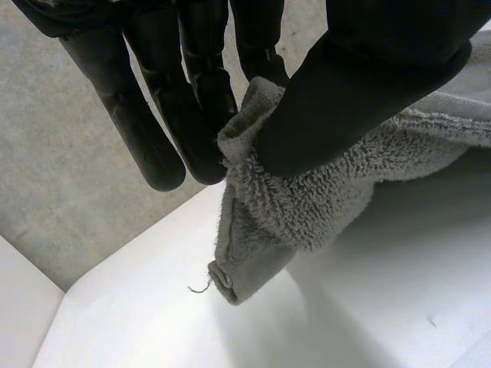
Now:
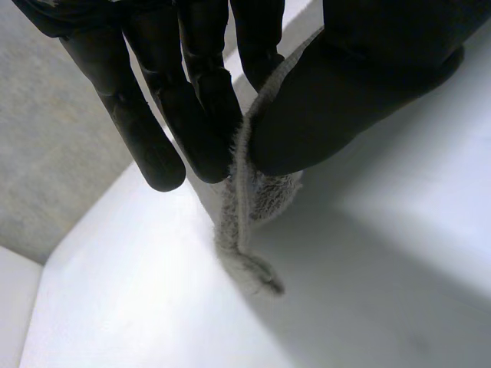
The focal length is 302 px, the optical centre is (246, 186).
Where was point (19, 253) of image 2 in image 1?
[48, 275]
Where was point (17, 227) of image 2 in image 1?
[53, 250]
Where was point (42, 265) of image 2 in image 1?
[64, 292]
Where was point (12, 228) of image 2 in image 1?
[49, 250]
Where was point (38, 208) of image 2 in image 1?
[76, 237]
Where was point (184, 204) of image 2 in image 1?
[208, 293]
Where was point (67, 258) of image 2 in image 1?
[87, 296]
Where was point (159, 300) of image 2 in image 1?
out of view
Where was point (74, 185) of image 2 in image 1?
[112, 223]
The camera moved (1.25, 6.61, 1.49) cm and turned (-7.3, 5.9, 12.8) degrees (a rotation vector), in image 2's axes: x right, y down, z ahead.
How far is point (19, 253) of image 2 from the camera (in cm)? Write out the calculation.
Match in image 1: (48, 275)
Lens distortion: small
Corrected for the turn = (48, 275) rotated by (7.3, -5.9, -12.8) degrees = (32, 286)
Parallax in y = 286 − 253 = 33 px
Pixels from centre = 286 − 186 = 100 px
Depth = (focal length × move down − pixels from centre × move ahead) / parallax = (302 × 6.61 − 100 × 1.49) / 33 = (1996.22 − 149) / 33 = 1847.22 / 33 = 56.0 cm
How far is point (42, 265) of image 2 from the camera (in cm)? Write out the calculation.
Match in image 1: (64, 292)
Lens distortion: small
Corrected for the turn = (64, 292) rotated by (7.3, -5.9, -12.8) degrees = (54, 297)
Parallax in y = 297 − 265 = 32 px
Pixels from centre = 297 − 186 = 111 px
Depth = (focal length × move down − pixels from centre × move ahead) / parallax = (302 × 6.61 − 111 × 1.49) / 32 = (1996.22 − 165.39) / 32 = 1830.83 / 32 = 57.2 cm
